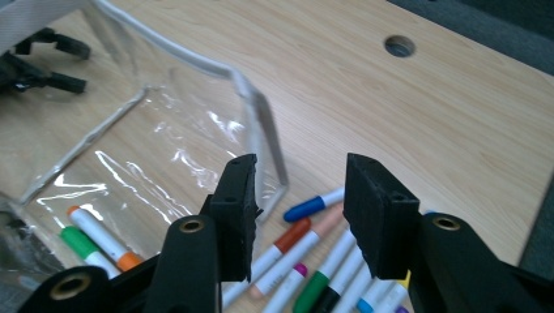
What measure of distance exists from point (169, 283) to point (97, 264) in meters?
0.292

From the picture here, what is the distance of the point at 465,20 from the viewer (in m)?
1.377

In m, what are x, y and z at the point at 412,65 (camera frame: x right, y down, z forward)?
(0.203, -0.136, 0.424)

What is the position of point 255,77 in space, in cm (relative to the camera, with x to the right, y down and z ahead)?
(-3.0, -11.4, 41.1)

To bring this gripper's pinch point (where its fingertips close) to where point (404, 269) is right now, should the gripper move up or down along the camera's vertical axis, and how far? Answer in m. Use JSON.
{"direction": "down", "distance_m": 0.024}

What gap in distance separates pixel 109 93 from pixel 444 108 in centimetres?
46.9

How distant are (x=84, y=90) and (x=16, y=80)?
72mm

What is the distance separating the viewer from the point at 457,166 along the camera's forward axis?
13.80 inches

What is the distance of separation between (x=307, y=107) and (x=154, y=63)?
0.781ft

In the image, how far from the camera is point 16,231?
0.311 m

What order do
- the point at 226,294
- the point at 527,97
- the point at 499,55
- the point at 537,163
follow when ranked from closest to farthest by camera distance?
1. the point at 226,294
2. the point at 537,163
3. the point at 527,97
4. the point at 499,55

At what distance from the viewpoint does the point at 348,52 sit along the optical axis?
435 mm

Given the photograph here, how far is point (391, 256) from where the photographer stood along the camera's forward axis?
0.249 ft

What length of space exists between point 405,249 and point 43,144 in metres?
0.437

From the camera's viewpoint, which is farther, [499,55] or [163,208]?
[499,55]

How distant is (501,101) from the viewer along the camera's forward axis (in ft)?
1.300

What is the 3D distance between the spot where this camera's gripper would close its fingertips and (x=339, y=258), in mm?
210

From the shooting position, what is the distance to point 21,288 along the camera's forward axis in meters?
0.290

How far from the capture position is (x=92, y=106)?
0.386 m

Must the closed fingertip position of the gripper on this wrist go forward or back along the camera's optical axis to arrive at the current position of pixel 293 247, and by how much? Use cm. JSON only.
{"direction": "forward", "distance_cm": 18.4}

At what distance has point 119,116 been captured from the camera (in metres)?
0.374

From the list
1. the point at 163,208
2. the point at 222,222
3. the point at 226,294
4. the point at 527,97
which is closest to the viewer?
the point at 222,222

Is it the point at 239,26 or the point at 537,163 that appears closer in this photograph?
the point at 537,163

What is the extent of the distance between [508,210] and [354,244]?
0.191 m

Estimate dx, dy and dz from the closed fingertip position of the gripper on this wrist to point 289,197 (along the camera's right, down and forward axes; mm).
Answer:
(6, 42, 219)

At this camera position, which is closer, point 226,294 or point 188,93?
point 226,294

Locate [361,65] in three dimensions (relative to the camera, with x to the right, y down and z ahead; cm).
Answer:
(12.7, -13.6, 42.3)
